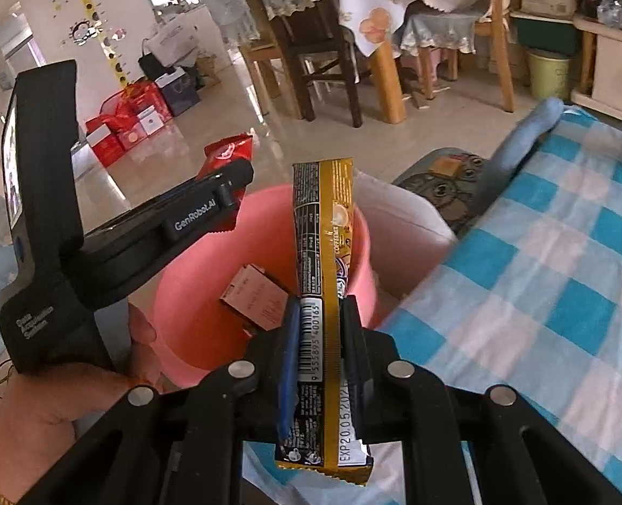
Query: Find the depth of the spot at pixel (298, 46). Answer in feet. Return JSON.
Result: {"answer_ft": 4.2}
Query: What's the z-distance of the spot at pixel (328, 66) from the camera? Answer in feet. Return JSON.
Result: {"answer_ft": 4.9}
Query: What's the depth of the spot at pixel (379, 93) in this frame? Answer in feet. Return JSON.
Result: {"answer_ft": 4.2}
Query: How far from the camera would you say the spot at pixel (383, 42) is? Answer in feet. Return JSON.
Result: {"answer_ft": 3.5}
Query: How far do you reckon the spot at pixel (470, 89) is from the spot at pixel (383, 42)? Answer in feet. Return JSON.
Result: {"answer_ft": 1.9}
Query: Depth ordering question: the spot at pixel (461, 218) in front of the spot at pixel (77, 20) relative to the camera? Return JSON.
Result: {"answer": true}
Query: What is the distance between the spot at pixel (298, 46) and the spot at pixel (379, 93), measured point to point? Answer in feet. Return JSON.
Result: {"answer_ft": 1.5}
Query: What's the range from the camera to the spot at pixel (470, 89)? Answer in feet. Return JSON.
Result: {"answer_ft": 4.5}
